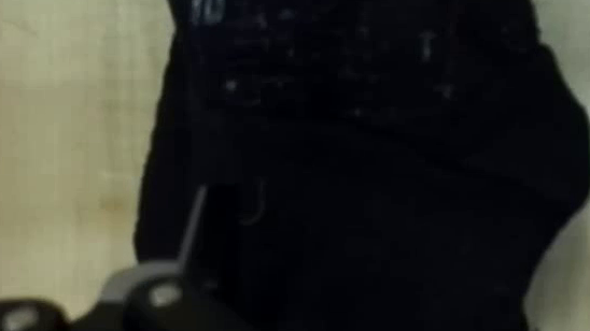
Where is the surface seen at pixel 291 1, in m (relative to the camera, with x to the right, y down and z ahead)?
(-0.001, -0.032, 0.153)

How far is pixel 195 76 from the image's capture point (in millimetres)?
160

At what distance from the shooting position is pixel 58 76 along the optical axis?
0.659 ft

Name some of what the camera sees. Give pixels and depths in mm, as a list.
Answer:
- black glove (366, 87): 156 mm

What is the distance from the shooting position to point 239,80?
0.157 meters

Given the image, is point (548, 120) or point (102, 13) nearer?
point (548, 120)

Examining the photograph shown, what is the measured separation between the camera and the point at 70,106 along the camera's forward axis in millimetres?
201

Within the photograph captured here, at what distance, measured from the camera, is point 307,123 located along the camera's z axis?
159mm

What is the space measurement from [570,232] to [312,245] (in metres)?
0.066

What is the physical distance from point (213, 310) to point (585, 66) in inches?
4.56

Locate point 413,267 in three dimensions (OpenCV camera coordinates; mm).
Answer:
(25, 21, 166)

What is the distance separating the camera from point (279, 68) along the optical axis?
0.509 feet

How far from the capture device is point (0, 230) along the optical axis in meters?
0.207

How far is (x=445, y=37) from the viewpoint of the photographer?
0.503 ft

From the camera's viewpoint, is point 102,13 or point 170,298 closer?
point 170,298

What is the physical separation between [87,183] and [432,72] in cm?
9.6

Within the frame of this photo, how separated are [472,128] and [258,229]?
0.158 ft

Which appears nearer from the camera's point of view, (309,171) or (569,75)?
(309,171)
